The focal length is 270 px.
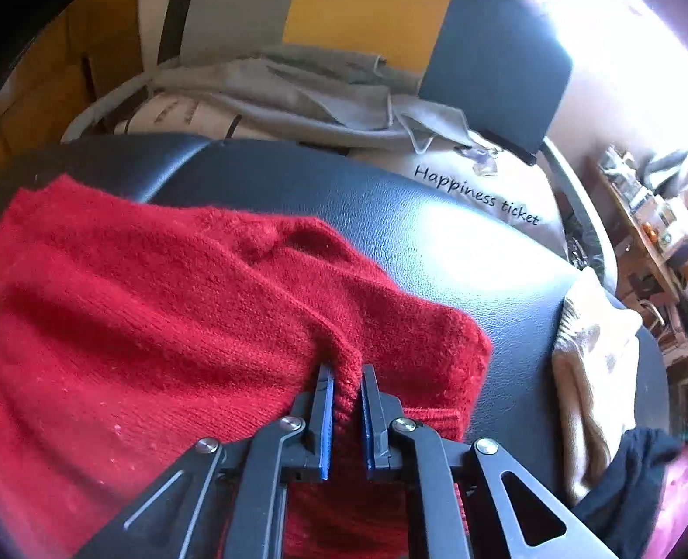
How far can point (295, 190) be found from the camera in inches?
7.99

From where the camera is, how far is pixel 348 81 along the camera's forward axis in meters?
0.470

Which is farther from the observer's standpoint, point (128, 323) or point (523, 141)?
point (523, 141)

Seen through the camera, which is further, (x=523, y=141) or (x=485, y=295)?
(x=523, y=141)

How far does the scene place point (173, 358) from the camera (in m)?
0.096

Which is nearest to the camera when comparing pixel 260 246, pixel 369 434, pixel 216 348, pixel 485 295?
pixel 369 434

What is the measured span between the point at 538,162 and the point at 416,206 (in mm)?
632

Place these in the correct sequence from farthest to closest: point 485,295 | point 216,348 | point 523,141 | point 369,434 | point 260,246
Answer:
point 523,141 > point 485,295 > point 260,246 > point 216,348 > point 369,434

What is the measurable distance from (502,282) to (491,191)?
326 millimetres

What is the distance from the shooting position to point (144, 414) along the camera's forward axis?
0.083m

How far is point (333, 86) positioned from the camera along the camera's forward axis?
1.514 ft

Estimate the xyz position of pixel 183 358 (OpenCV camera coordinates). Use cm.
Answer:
(-6.9, 3.3, 9.6)

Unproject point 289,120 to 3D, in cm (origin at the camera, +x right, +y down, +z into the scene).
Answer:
(-9.6, -28.5, 41.3)

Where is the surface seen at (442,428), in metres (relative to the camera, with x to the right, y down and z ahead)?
(0.043, 0.064, 0.098)

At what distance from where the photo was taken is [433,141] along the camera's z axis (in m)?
0.430

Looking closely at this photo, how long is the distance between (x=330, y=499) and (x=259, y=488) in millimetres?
59

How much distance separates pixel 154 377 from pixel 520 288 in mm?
262

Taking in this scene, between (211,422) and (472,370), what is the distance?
122 millimetres

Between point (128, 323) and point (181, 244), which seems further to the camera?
point (181, 244)

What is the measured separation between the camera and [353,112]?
436 mm

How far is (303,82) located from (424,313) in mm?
552

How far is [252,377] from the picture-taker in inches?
4.05

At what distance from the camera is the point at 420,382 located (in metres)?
0.113
